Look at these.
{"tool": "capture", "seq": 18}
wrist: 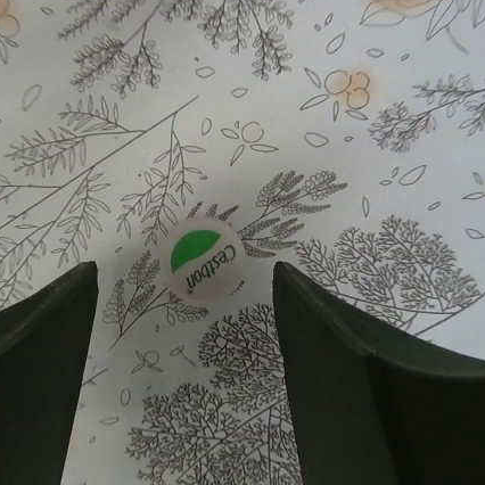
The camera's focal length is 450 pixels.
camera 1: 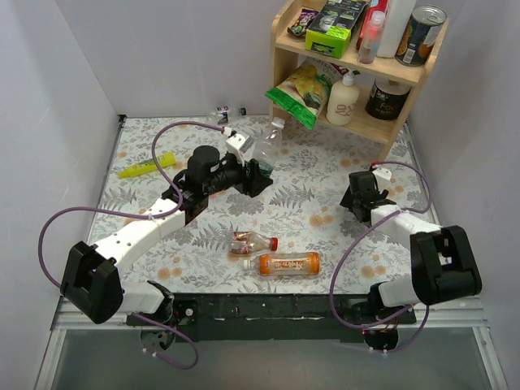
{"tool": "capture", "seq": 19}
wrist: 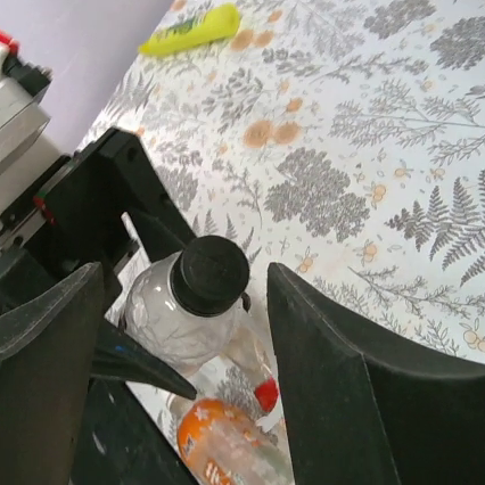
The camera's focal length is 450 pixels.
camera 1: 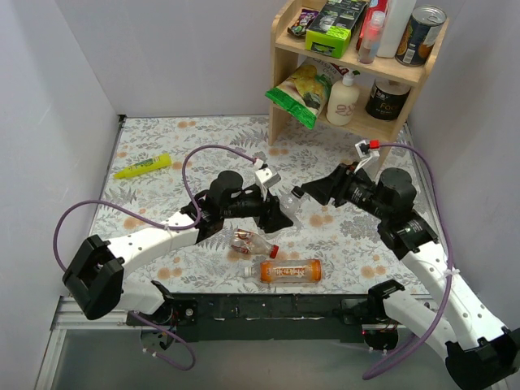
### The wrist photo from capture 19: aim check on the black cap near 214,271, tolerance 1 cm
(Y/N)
N

